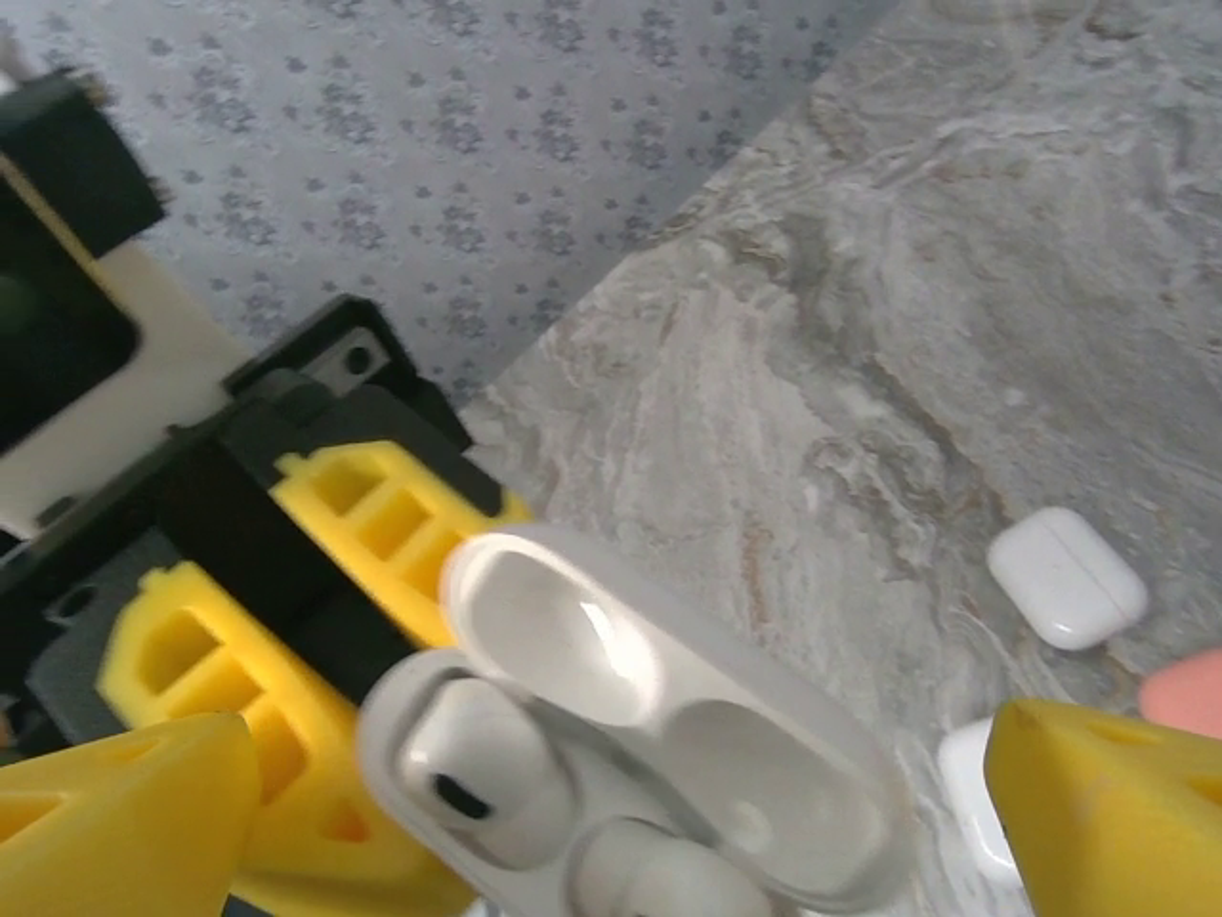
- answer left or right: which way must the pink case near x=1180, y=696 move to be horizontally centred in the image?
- Left.
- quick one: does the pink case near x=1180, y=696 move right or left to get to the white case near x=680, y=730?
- Left.
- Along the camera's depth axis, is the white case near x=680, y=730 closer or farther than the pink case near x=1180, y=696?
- Closer.
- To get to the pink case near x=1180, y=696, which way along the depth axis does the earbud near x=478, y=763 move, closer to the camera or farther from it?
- Farther.
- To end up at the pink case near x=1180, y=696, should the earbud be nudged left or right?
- Right.
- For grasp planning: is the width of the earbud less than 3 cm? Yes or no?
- Yes.
